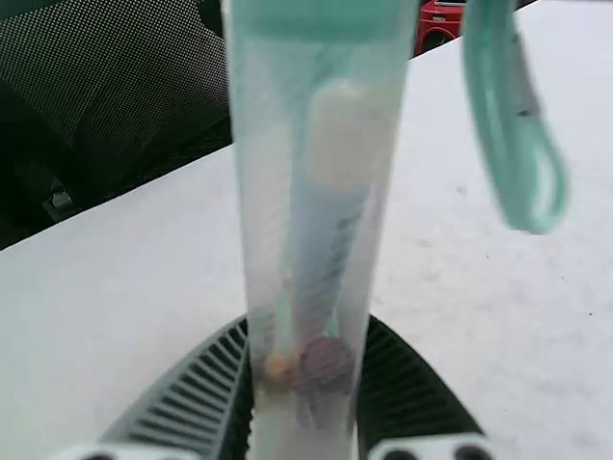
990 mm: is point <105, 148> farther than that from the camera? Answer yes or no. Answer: No.
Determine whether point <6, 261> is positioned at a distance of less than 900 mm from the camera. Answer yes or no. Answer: Yes.
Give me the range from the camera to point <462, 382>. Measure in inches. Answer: 8.2 in.
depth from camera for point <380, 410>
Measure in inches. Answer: 5.0 in.
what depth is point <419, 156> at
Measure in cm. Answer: 33.7 cm.
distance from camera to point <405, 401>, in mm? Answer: 126 mm.
